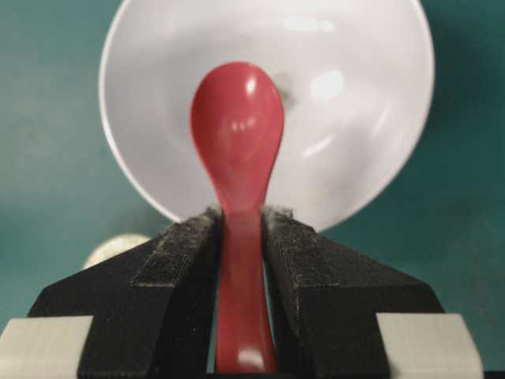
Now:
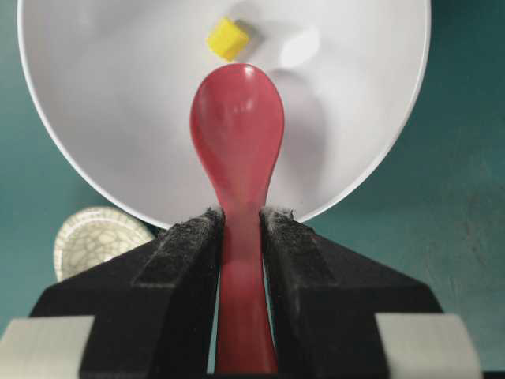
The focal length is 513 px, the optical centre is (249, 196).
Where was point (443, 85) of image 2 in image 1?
[448, 167]
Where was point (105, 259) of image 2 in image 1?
hidden
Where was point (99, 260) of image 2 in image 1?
hidden
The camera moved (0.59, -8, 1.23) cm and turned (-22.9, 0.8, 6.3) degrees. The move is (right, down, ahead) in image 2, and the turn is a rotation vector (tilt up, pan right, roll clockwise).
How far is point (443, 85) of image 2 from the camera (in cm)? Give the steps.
Match in image 1: (448, 167)
Lens distortion: small
Corrected for the turn = (448, 167) rotated by (22.9, -0.8, -6.3) degrees = (446, -80)
Parallax in y = -80 - 85 = -165 px
Pixels from centre = -80 - 196 = -276 px
Depth = (focal length × move down - pixels from centre × move ahead) / parallax = (513 × (-8) - (-276) × 1.23) / (-165) = (-4104 - (-339.48)) / (-165) = -3764.52 / (-165) = 22.8 cm
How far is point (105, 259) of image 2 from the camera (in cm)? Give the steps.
Match in image 1: hidden, so can't triangulate
Depth ≈ 27.9 cm
